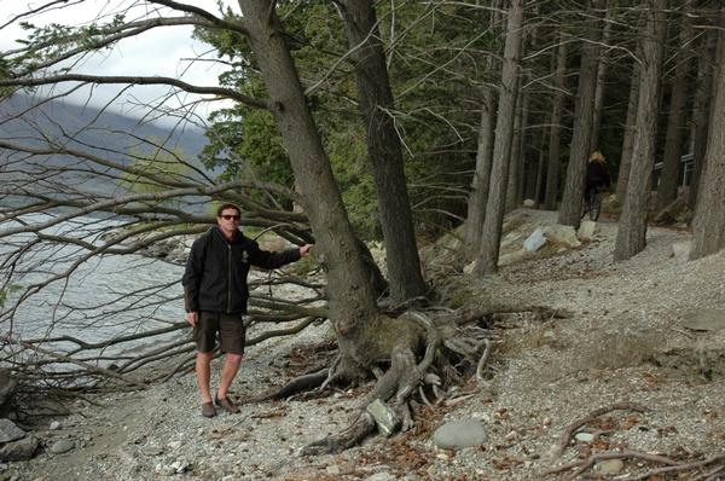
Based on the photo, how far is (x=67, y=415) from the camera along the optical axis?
8.69 m

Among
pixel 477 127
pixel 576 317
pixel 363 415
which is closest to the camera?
pixel 363 415

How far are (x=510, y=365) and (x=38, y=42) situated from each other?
5.28 metres

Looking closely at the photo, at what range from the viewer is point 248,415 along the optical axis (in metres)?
7.14

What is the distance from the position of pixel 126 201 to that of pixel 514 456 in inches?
168

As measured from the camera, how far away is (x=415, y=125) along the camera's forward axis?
14227 mm

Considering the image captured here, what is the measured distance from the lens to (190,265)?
6.90 meters

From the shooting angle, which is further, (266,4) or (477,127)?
(477,127)

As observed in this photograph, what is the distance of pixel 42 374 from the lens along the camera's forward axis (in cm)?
870

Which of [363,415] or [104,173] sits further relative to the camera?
[104,173]

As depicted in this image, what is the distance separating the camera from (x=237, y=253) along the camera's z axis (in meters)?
7.09

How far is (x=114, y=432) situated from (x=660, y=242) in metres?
9.41

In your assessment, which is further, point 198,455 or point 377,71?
point 377,71

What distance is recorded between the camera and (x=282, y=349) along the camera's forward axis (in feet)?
35.3

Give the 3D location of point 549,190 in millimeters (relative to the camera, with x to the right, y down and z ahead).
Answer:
(5864, -1575, 21984)

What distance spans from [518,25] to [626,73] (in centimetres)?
1405

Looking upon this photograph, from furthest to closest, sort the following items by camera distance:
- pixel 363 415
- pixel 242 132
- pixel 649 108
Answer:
pixel 242 132
pixel 649 108
pixel 363 415

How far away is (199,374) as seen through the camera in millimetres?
7215

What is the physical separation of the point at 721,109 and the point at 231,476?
23.8 feet

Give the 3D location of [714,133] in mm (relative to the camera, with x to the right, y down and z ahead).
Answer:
(4431, -1345, 8805)

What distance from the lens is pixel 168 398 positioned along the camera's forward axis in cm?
866

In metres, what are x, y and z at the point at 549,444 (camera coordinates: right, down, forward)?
(1.33, 1.45, 4.98)

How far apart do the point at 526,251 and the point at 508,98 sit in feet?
17.2
